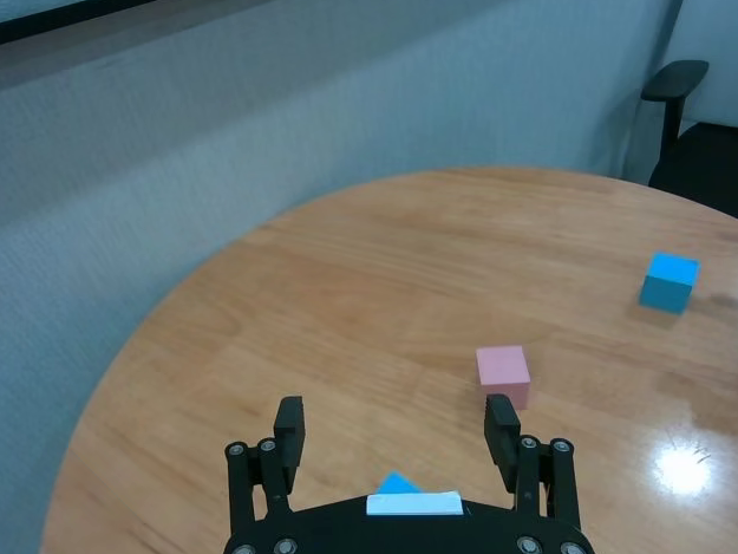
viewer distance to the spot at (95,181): 40.1 cm.
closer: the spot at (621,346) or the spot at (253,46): The spot at (621,346).
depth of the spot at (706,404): 28.9 cm.
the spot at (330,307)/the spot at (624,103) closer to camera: The spot at (330,307).
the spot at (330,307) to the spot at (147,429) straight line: 17.3 cm.
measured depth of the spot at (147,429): 34.3 cm.
